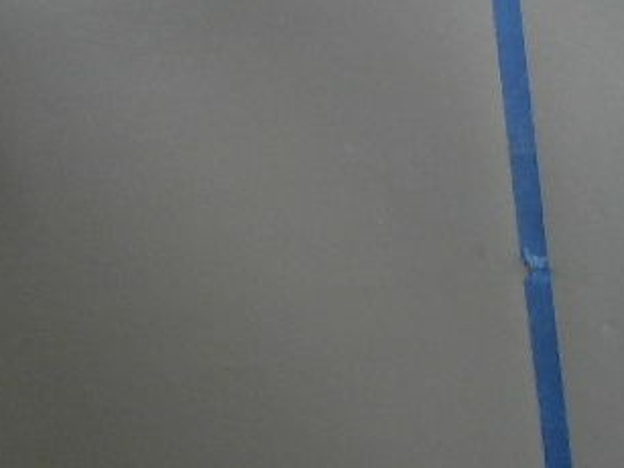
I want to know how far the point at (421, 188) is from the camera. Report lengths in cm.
Relative to the camera, the point at (421, 188) sits at a depth of 34.1 cm.
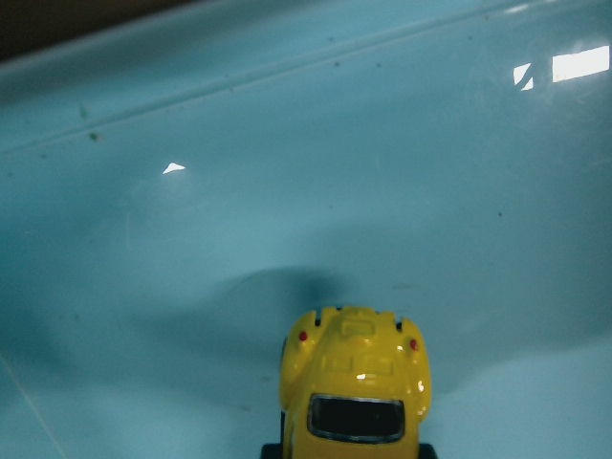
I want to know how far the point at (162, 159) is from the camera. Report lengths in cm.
Relative to the camera, the point at (162, 159) sits at a depth of 15.3 cm.
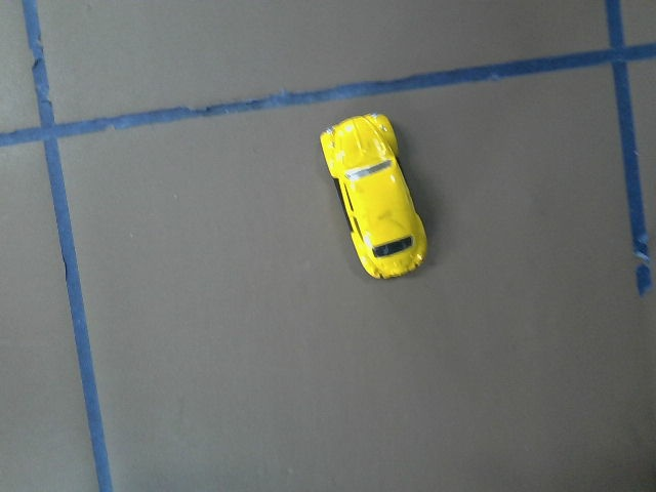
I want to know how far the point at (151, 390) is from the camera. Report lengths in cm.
Relative to the camera, the point at (151, 390) sits at a depth of 34.5 cm.
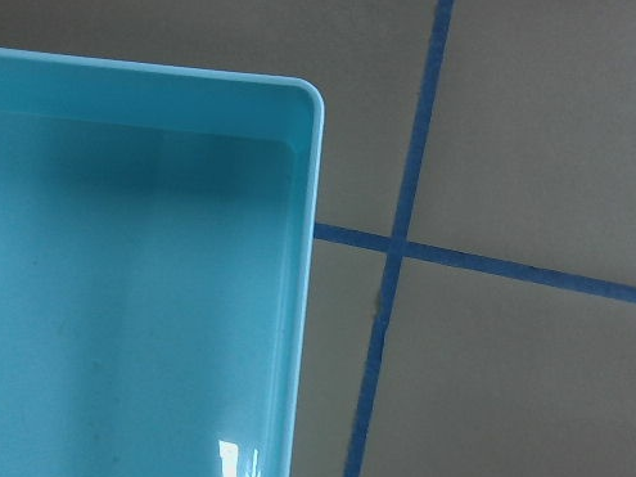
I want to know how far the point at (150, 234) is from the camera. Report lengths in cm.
Relative to the camera, the point at (150, 234) sits at a depth of 37.3 cm.
